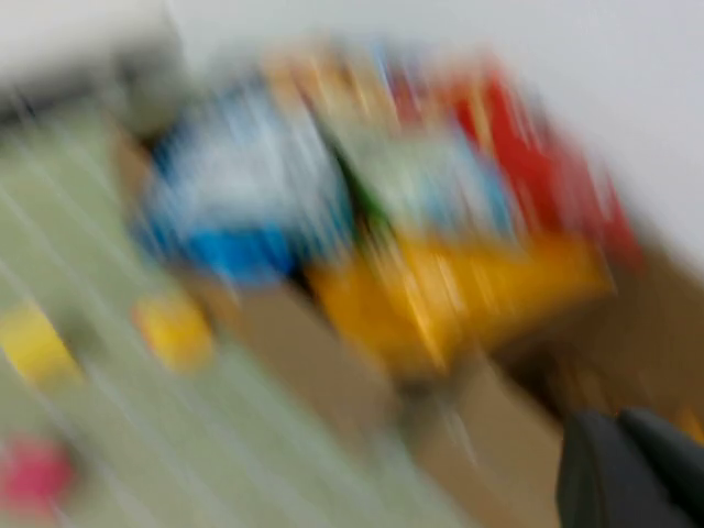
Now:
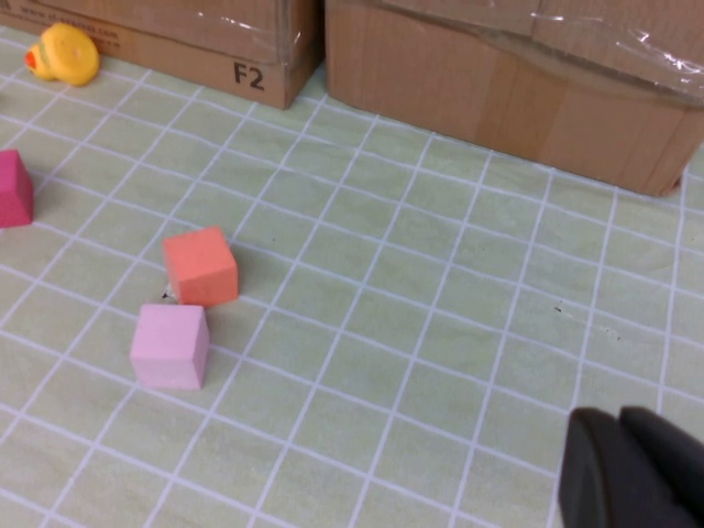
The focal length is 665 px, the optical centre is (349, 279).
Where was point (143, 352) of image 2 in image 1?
out of view
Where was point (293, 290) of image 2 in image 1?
out of view
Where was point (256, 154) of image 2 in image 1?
[297, 497]
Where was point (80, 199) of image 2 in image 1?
[107, 499]
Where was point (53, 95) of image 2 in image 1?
[136, 347]
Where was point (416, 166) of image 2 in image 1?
out of view
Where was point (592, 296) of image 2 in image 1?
out of view
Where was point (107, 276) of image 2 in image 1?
out of view
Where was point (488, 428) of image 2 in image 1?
out of view
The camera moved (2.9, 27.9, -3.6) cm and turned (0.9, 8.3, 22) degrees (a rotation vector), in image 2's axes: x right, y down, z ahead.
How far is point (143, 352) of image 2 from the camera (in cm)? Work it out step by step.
In image 1: out of view, so can't triangulate
Depth ≈ 36.9 cm
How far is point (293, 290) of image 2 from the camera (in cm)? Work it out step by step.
In image 1: out of view, so can't triangulate
Depth ≈ 44.1 cm
